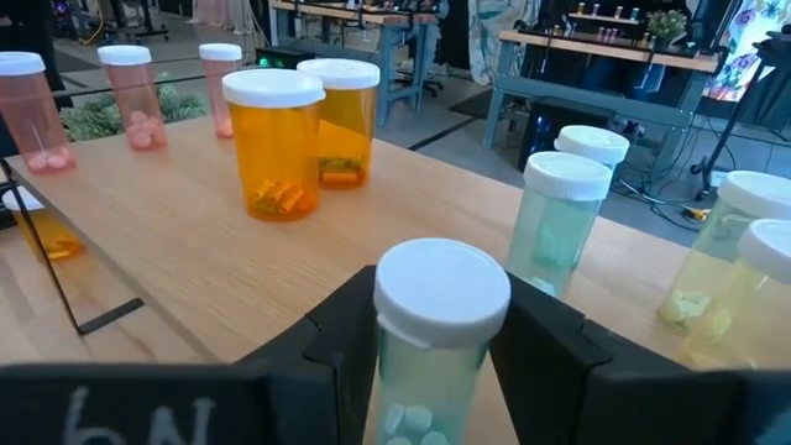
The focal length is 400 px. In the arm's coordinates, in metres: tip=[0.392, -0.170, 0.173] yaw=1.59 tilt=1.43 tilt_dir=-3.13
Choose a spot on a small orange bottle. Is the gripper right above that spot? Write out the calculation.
Small orange bottle: pixel (273, 97)
Where the gripper would land: (425, 369)
Error right in the image ≈ -0.064 m
Error up in the image ≈ 0.091 m
Image right, in the arm's axes = (cos(yaw), sin(yaw)) = (cos(1.59), sin(1.59)) = (-0.019, 1.000)
Image up, in the arm's axes = (-sin(yaw), cos(yaw)) = (-1.000, -0.019)
Move = error right × image right + error up × image up = -0.064 × (-0.019, 1.000) + 0.091 × (-1.000, -0.019) = (-0.090, -0.066) m
New position = tip + move = (0.392, -0.170) + (-0.090, -0.066) = (0.302, -0.236) m
Distance to move = √((-0.090)² + (-0.066)²) = 0.112 m
Lined up (within 0.02 m)? 0.112 ≥ 0.02, so no
